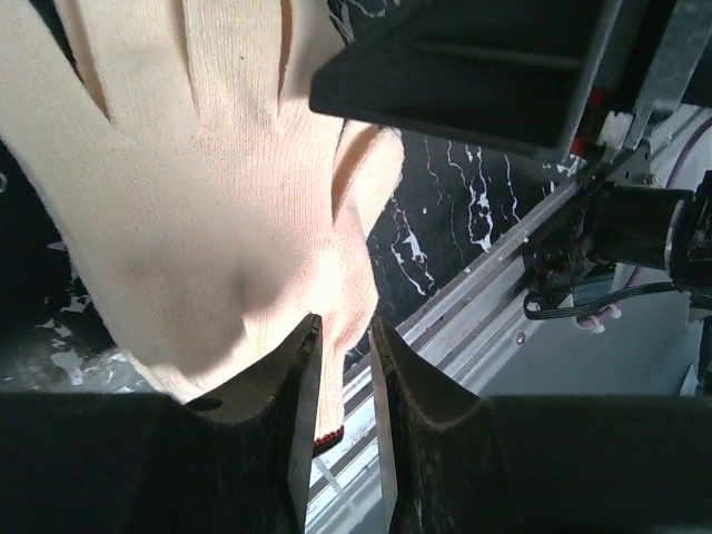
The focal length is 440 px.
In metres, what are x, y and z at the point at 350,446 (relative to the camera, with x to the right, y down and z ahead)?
(0.002, 0.101, 0.249)

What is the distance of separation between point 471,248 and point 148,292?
0.198m

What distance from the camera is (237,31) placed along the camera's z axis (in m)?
0.139

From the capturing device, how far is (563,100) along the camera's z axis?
115 mm

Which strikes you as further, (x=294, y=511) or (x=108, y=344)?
(x=108, y=344)

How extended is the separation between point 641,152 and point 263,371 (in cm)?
43.5

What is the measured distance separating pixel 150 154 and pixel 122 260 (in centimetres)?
3.6

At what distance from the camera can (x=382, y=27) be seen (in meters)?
0.128

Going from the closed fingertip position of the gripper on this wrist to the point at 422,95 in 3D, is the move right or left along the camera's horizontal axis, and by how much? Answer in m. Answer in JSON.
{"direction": "right", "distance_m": 0.023}

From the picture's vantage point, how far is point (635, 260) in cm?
33.4

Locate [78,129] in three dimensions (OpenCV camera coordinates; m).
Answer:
(-0.080, -0.042, 0.128)

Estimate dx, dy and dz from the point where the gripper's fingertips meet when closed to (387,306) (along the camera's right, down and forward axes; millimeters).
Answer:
(23, 1, 94)

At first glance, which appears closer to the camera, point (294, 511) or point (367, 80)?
point (294, 511)

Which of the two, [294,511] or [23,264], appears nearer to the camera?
[294,511]

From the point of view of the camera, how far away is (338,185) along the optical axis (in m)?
0.188

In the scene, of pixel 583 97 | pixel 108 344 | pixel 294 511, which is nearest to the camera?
pixel 294 511

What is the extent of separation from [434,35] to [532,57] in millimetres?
28

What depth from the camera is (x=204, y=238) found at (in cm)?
15.7

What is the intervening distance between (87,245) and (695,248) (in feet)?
1.155

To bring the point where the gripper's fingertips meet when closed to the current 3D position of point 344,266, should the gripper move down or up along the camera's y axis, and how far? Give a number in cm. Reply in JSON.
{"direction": "up", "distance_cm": 2.1}

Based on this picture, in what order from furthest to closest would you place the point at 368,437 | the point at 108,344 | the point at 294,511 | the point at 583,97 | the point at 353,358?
the point at 368,437
the point at 353,358
the point at 108,344
the point at 583,97
the point at 294,511

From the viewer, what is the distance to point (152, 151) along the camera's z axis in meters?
0.142

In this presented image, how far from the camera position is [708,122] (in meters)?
0.510

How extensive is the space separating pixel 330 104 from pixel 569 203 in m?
0.268

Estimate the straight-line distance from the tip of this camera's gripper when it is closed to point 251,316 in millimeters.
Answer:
40

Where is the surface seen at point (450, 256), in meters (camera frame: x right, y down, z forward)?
(0.063, -0.009, 0.267)

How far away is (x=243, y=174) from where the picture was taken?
0.160 meters
